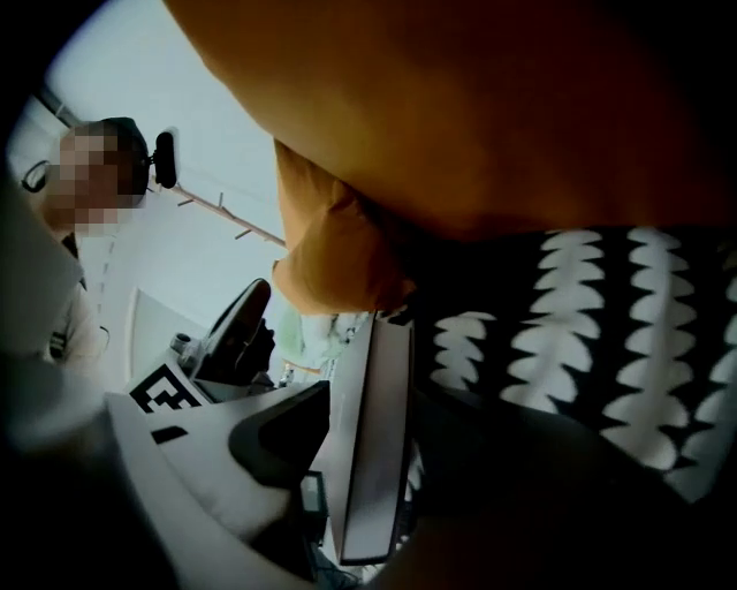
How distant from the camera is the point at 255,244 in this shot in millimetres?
1398

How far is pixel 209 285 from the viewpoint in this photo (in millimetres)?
1288

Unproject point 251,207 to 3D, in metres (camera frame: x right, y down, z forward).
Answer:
(-0.704, -0.509, 0.855)

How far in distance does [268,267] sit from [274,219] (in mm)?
659

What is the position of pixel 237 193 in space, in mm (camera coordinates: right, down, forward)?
(-708, -538, 721)

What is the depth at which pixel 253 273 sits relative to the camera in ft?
4.654

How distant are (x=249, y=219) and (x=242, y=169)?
554 mm

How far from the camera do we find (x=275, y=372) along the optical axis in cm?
166.7

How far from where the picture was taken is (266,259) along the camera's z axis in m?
1.445

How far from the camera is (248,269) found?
4.591 feet

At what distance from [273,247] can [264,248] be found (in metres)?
0.087

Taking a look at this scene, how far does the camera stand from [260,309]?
19.1 cm

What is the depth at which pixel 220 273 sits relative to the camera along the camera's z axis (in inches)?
51.90

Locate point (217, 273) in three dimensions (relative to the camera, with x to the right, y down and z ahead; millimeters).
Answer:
(-1424, -188, 1308)

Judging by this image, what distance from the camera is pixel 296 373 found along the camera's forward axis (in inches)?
64.86
